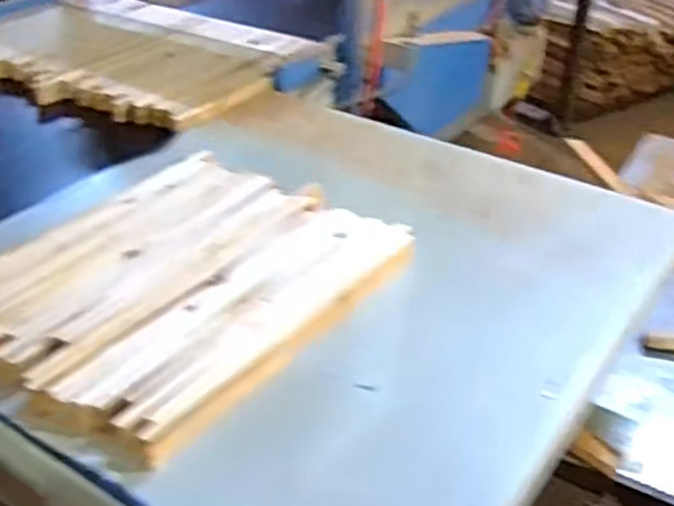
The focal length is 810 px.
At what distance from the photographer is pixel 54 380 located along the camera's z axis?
0.858 meters

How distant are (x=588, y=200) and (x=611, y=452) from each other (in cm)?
40.3

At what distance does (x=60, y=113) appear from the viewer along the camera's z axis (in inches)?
62.36

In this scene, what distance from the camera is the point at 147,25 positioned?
191.3 cm

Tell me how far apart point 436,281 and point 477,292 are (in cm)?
5.4

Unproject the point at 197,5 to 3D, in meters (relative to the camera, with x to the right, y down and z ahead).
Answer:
(-0.403, -0.716, 2.335)

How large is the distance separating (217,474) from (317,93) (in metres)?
1.083

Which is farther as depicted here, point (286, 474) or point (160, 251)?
point (160, 251)

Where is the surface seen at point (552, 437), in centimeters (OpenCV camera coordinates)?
(22.6, 19.4, 86.3)

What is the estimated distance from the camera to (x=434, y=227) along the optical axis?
1170mm

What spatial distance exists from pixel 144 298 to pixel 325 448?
0.298 meters

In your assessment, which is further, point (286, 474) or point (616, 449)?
point (616, 449)

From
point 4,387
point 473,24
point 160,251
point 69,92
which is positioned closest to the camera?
point 4,387

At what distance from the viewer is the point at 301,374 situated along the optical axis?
91.3 cm

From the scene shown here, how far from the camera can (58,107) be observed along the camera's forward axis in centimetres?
158.6

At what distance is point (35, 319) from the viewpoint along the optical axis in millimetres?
939

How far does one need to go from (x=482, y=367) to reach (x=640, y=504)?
0.982ft

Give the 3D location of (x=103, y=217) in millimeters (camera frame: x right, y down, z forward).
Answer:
(-331, -50, 1136)

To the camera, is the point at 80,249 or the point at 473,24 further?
the point at 473,24

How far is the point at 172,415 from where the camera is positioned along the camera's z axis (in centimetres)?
82.9

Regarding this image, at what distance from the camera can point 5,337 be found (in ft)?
3.004

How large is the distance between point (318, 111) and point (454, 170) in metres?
0.329

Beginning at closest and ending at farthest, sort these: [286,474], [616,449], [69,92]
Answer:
[286,474] < [616,449] < [69,92]
